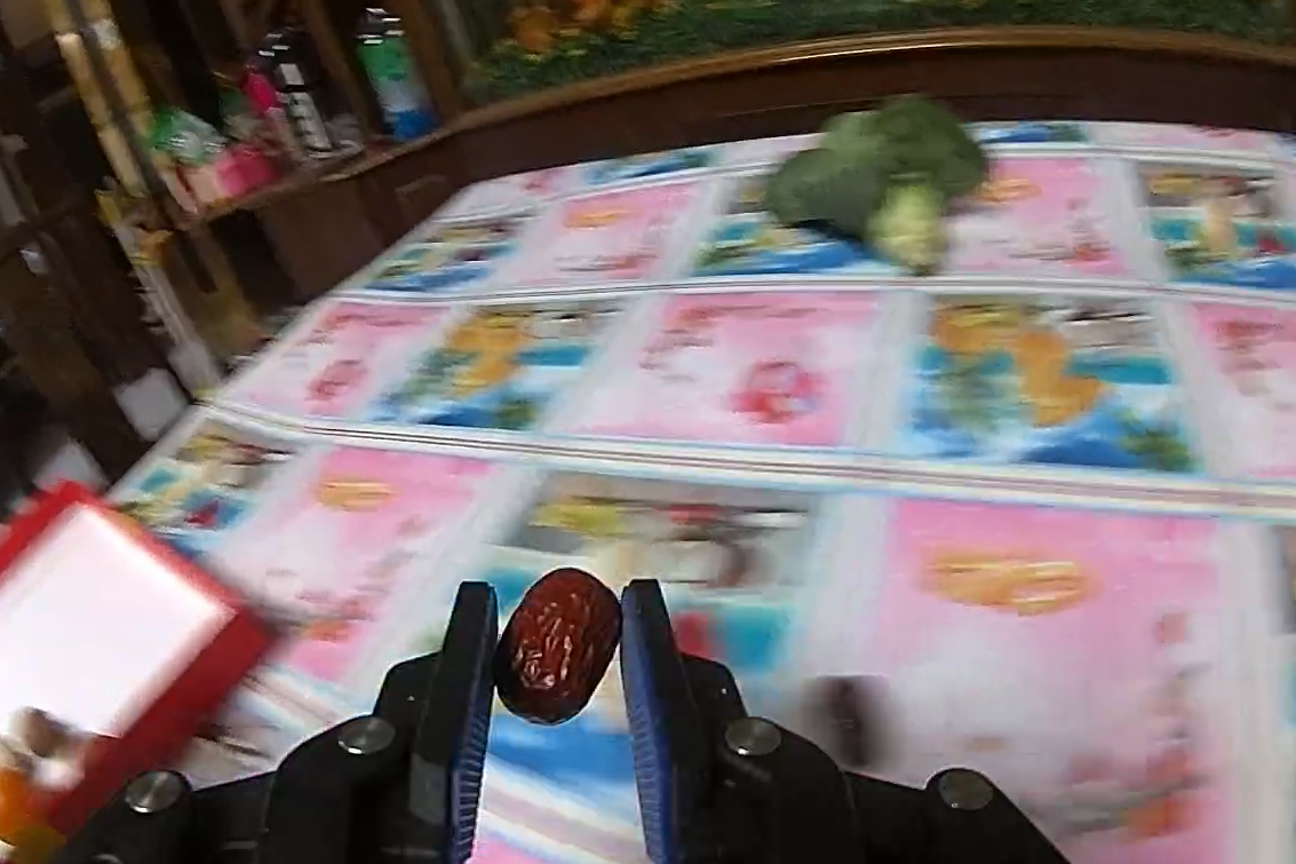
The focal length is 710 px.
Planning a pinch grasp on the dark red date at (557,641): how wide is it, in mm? ~18 mm
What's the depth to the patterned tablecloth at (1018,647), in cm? ~16.0 cm
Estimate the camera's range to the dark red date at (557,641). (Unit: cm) ~10.9 cm
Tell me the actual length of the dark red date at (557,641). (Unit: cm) ~2.7 cm
